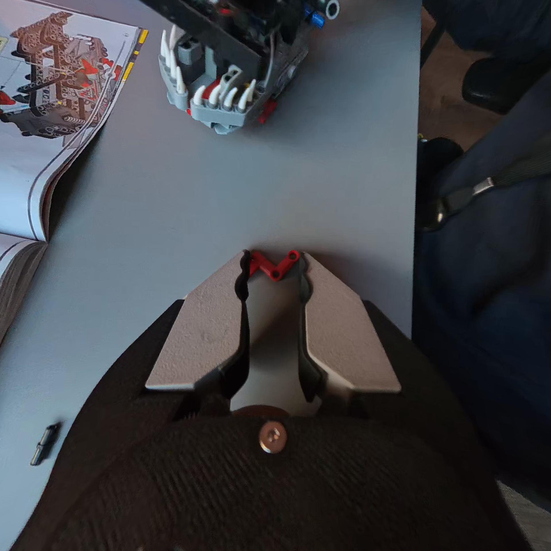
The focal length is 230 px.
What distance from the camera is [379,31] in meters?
0.227

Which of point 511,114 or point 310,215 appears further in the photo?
point 511,114

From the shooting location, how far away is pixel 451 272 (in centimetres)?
21.3

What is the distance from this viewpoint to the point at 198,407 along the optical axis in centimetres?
6.6

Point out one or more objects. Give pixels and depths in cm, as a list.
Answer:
- open instruction booklet (59,104): 16.2 cm
- grey table (178,208): 15.7 cm
- small black pin (44,444): 11.2 cm
- lego model (220,89): 12.3 cm

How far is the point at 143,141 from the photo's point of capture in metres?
0.166

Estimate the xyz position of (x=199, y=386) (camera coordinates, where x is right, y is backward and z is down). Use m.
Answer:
(-0.021, -0.064, 0.030)

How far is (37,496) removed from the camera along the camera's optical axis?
11.1cm

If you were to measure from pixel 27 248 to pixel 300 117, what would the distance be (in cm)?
20.4

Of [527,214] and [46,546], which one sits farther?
[527,214]

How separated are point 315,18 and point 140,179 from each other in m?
0.147

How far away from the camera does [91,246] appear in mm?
143

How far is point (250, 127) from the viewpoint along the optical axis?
0.181m

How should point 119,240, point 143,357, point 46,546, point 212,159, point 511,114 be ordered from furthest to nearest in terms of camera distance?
point 511,114, point 212,159, point 119,240, point 143,357, point 46,546

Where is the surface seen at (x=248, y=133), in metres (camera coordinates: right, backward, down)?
(-0.021, -0.179, -0.110)

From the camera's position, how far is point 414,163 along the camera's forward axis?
0.633ft

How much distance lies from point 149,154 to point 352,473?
20.1 centimetres

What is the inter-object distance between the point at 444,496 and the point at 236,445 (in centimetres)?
4.0
